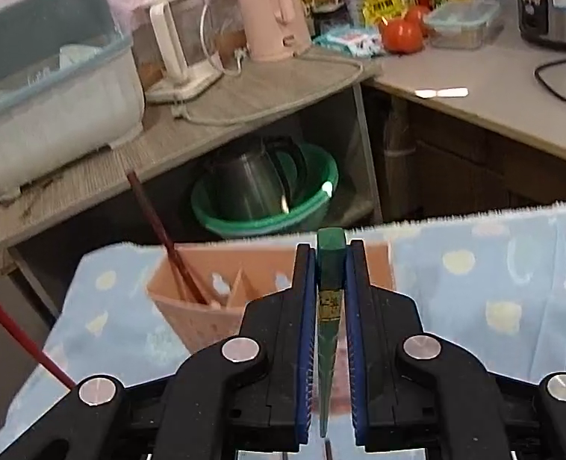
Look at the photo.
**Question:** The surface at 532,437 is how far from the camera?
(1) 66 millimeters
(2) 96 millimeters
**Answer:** (1) 66 millimeters

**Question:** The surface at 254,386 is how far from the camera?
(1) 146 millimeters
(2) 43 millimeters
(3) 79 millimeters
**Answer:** (3) 79 millimeters

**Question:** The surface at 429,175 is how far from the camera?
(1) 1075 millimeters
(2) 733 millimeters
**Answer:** (1) 1075 millimeters

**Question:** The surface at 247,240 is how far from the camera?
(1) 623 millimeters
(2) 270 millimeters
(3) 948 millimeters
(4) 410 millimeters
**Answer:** (3) 948 millimeters

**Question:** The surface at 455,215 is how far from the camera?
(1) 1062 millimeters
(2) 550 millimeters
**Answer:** (1) 1062 millimeters

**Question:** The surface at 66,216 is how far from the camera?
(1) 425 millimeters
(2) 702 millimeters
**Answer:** (2) 702 millimeters

